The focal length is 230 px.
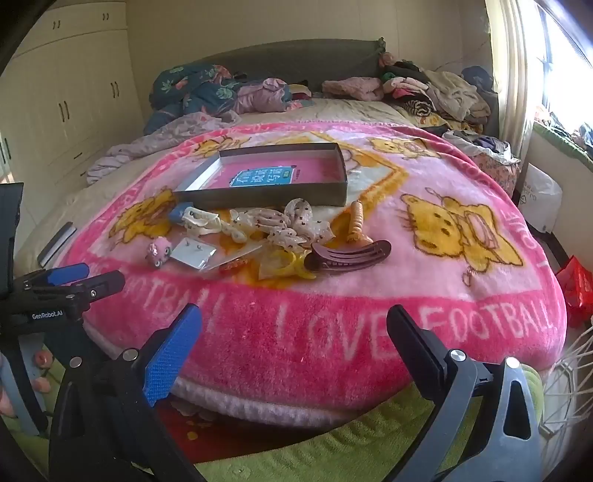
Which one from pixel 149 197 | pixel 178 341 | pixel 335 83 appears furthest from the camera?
pixel 335 83

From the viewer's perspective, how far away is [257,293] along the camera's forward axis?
249 mm

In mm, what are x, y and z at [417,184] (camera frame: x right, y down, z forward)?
(242, -116, 393)

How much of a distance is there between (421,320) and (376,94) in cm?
184.8

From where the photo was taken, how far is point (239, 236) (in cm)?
30.4

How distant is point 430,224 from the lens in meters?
0.300

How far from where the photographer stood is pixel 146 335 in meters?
0.225

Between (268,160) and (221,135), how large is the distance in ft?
1.188

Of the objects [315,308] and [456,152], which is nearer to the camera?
[315,308]

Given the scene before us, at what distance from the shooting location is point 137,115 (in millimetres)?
2085

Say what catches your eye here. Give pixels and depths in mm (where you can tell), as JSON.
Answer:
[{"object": "bagged earring card", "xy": [195, 252], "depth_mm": 293}, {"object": "orange clip", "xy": [357, 220], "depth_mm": 295}, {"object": "dotted bow", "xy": [292, 222], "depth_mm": 309}, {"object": "white wire basket", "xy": [571, 375]}, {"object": "shallow grey box", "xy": [259, 195], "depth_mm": 352}, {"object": "window", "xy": [563, 66]}]

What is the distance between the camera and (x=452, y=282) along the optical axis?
0.227m

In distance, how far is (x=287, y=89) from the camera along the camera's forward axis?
1.200 metres

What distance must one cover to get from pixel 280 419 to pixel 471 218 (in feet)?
1.334

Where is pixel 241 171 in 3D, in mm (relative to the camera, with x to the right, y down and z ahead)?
(-122, -166, 494)

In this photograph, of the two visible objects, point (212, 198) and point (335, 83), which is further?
point (335, 83)

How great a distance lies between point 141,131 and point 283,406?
3300 millimetres

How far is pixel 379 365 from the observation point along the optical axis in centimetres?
18.1
